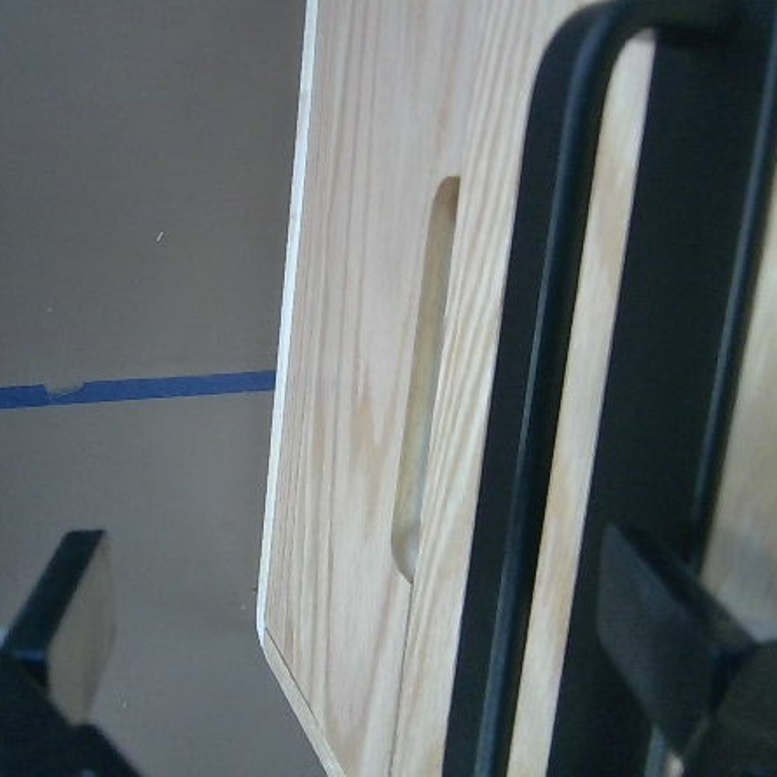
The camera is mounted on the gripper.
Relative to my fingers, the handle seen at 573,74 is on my right.
